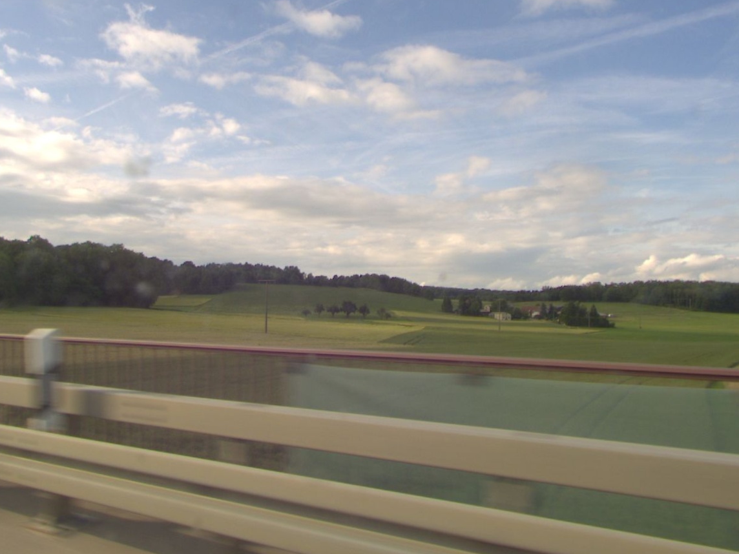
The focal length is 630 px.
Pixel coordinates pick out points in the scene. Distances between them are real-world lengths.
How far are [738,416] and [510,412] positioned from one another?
681 inches

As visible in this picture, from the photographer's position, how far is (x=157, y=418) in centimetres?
3839

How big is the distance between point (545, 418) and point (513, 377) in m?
30.8

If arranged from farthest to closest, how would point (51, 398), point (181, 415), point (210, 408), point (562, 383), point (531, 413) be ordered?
1. point (562, 383)
2. point (531, 413)
3. point (210, 408)
4. point (181, 415)
5. point (51, 398)

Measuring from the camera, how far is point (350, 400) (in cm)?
4964

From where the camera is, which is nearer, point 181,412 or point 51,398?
point 51,398

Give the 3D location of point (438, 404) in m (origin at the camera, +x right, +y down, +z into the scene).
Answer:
(5.10, 9.28, 49.14)

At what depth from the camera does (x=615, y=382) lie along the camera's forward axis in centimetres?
7625

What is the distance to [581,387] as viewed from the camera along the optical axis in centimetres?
6645

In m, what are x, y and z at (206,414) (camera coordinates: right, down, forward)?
(-10.73, 8.59, 40.32)

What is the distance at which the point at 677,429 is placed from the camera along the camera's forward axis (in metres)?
42.2

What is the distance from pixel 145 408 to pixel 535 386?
128 ft

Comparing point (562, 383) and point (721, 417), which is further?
point (562, 383)

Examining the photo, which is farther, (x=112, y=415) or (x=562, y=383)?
(x=562, y=383)

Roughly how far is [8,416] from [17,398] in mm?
2383

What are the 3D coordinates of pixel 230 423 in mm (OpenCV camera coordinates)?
(-8680, 8688, 38410)

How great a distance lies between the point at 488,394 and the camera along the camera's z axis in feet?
186

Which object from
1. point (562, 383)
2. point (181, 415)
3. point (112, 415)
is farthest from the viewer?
point (562, 383)

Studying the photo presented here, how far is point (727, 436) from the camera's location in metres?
42.2

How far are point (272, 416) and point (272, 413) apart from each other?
4.72 feet

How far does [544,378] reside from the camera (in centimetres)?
7574

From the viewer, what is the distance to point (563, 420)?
45.1 meters

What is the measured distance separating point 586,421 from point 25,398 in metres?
44.7
